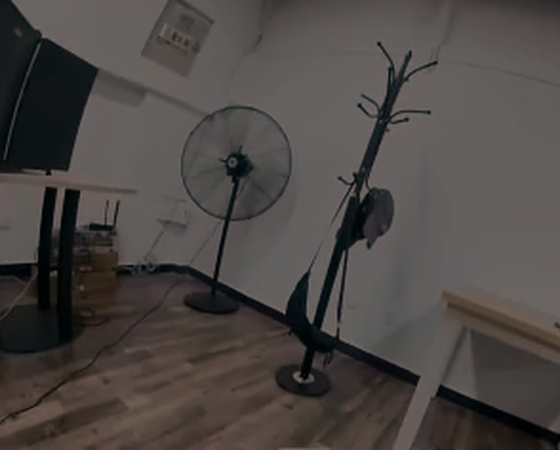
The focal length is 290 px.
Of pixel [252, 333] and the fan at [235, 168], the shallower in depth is pixel [252, 333].
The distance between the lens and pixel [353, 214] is 141 cm.
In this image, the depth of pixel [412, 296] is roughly 175 cm.
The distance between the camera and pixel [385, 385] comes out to 156 cm.
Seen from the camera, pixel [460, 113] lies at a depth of 178 cm.
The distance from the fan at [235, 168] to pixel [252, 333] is 123 cm.
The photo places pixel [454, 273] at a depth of 160 cm.
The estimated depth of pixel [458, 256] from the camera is 160 cm.
